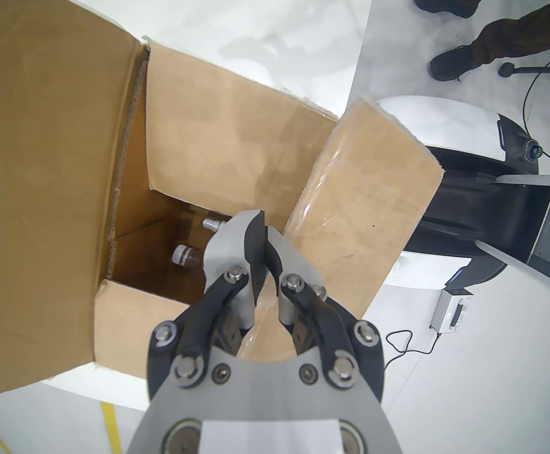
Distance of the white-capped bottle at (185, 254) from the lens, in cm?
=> Estimated at 28.5 cm.
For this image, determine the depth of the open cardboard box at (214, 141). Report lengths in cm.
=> Depth: 17.1 cm.
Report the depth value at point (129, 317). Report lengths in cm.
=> Around 18.9 cm.
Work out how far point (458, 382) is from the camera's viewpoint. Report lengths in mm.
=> Depth: 1224 mm.
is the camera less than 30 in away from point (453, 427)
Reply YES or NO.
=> NO
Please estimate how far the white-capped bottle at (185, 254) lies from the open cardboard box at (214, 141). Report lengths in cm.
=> Close to 17.2 cm.
